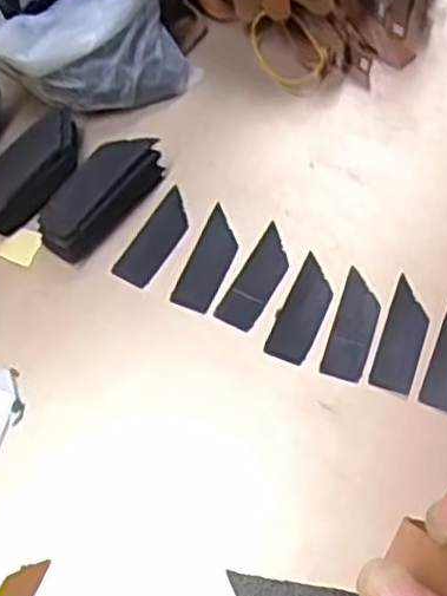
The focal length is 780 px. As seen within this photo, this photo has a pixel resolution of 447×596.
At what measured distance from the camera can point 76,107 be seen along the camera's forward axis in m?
0.51

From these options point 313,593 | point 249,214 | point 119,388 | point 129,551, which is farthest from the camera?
point 249,214

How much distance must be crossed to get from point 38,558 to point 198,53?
33.3cm

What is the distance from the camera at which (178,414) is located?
0.41 metres

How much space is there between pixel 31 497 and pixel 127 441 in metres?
0.06

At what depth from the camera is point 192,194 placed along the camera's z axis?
475 mm

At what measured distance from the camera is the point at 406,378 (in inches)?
16.07

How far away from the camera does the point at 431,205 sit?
1.508 feet

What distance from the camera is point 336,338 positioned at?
423mm

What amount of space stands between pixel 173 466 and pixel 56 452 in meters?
0.06

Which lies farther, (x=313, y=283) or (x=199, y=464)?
(x=313, y=283)

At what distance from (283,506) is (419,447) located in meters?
0.08

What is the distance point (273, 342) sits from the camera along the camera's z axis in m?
0.43

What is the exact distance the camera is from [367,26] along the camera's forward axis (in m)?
0.51

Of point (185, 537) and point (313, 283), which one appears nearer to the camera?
point (185, 537)

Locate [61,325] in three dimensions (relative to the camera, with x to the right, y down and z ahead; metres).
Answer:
(-0.089, 0.017, 0.444)

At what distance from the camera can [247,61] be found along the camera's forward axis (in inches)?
20.74

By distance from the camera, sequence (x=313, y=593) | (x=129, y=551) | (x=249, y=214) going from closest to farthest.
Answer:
(x=313, y=593), (x=129, y=551), (x=249, y=214)

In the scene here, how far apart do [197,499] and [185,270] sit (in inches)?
5.35

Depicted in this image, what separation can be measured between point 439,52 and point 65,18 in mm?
227

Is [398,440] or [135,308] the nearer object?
[398,440]

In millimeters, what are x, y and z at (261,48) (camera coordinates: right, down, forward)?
(25, -153, 519)

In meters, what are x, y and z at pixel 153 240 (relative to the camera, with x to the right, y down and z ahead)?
(-0.039, -0.031, 0.464)
